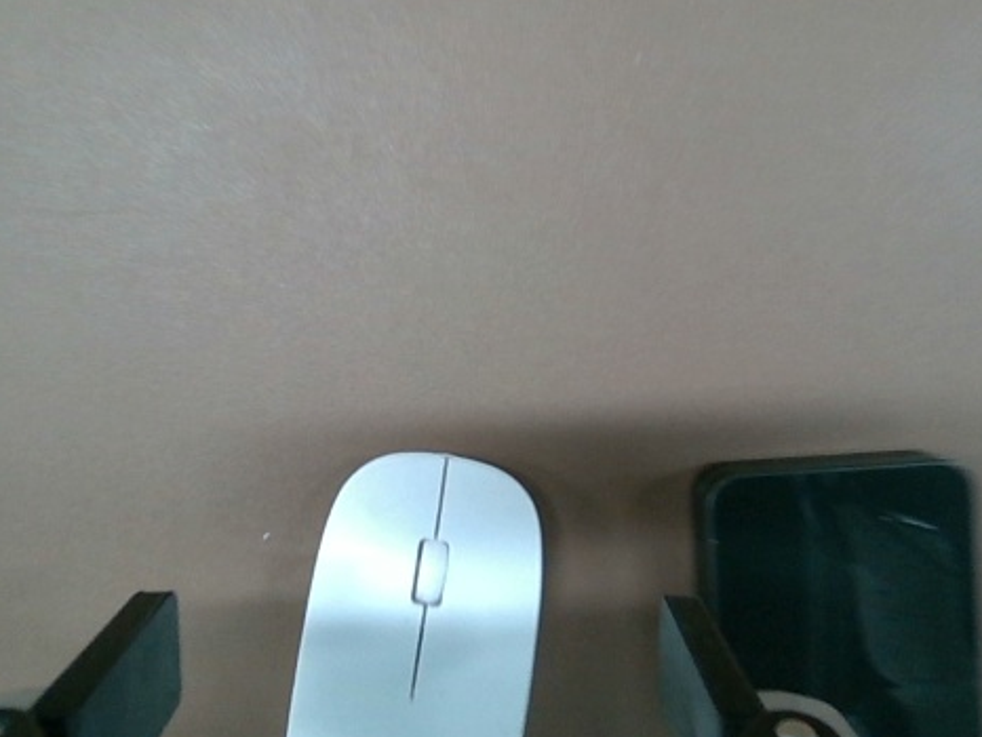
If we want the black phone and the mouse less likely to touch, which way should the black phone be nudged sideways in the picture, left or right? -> Right.
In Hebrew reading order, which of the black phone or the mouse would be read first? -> The black phone.
